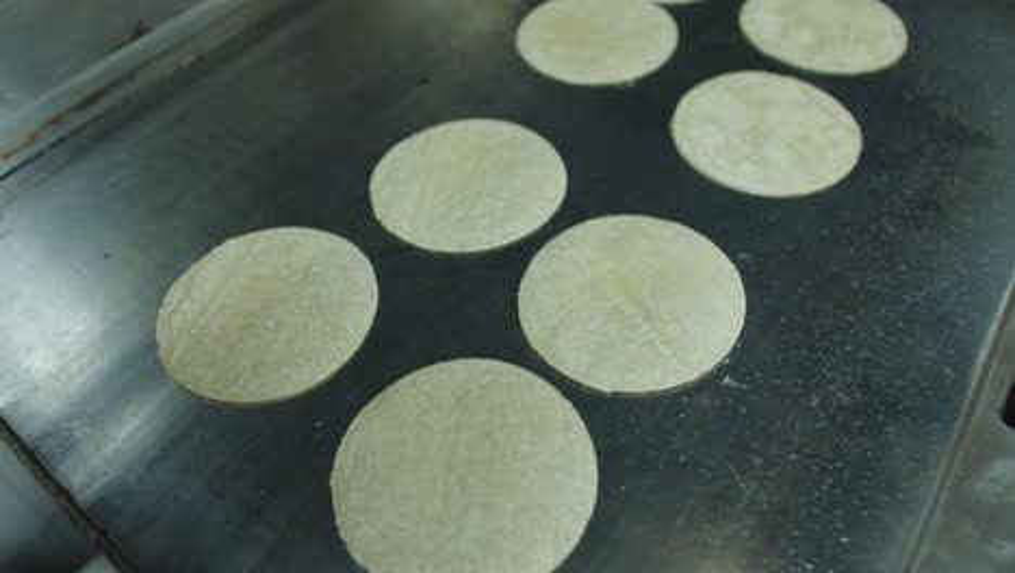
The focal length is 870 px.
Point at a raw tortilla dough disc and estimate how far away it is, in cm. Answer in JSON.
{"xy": [267, 315], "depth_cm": 56.6}
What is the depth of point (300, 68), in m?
0.731
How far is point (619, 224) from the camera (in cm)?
59.8
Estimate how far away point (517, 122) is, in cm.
67.8
